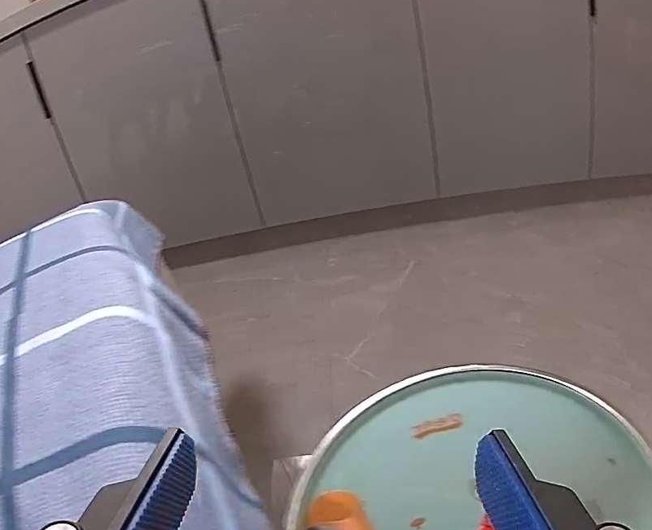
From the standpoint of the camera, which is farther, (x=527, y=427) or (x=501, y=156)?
(x=501, y=156)

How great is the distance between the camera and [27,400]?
22.4cm

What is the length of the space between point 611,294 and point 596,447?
74.7cm

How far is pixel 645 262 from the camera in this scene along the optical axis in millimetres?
957

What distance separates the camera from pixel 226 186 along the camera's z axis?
1154mm

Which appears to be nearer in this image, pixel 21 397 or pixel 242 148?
pixel 21 397

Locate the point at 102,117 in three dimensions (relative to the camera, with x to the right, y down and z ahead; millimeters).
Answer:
(-509, -347, 1042)

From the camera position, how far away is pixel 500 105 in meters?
1.05

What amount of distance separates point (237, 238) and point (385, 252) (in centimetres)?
36.9

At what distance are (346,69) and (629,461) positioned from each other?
93.9 centimetres

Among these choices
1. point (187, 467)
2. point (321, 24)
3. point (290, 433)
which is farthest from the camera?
point (321, 24)

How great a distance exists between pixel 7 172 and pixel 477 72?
1156 mm

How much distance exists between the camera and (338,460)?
0.29 m

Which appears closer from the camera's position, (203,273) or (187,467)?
(187,467)

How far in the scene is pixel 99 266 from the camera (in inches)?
13.20

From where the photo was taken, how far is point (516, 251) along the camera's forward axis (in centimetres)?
107.7

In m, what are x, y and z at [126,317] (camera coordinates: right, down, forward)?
(-0.117, 0.029, 0.277)

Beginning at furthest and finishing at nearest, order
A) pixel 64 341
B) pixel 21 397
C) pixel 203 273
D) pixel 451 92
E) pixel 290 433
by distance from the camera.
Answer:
pixel 203 273 → pixel 451 92 → pixel 290 433 → pixel 64 341 → pixel 21 397

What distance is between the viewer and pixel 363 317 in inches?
39.54

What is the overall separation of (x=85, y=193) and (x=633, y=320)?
4.129 ft

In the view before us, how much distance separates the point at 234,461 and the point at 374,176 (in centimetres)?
95.5

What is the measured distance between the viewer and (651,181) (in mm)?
1139

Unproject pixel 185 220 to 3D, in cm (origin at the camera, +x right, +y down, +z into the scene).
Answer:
(-34.4, -11.3, 119.8)
